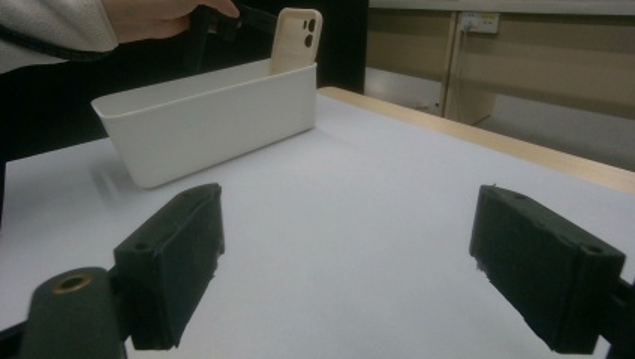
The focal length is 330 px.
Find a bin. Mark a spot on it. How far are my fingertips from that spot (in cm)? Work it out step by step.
Where the fingertips would meet: at (342, 198), depth ≈ 11.2 cm
Bin: at (210, 126), depth ≈ 39.2 cm
Ahead = object depth - fingertip depth = 39.2 - 11.2 = 28.0 cm
Right of the fingertips ≈ -13.7 cm
Down from the fingertips ≈ -7.1 cm
Straight-line distance = √(ahead² + right² + down²) = √(28.0² + (-13.7)² + (-7.1)²) = 32.0 cm
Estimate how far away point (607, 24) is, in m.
1.181
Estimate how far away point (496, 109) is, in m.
2.188
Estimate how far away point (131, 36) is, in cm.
37.7
